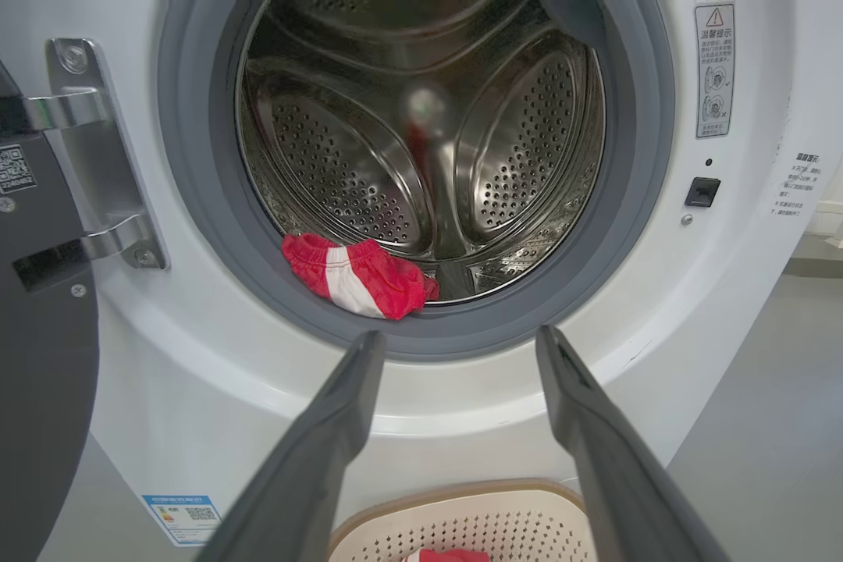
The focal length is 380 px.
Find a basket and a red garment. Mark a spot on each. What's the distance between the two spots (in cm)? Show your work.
Basket: at (514, 520), depth ≈ 41.3 cm
Red garment: at (375, 286), depth ≈ 33.2 cm
Gap across the image ≈ 29.2 cm
Depth gap = 41.3 − 33.2 = 8.1 cm
Distance = √(gap across the image² + depth gap²) = √(29.2² + 8.1²) = 30.3 cm
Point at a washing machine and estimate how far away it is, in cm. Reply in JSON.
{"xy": [171, 92], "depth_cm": 20.1}
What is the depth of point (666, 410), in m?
0.377
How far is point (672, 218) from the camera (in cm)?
28.6
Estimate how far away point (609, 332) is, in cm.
33.6
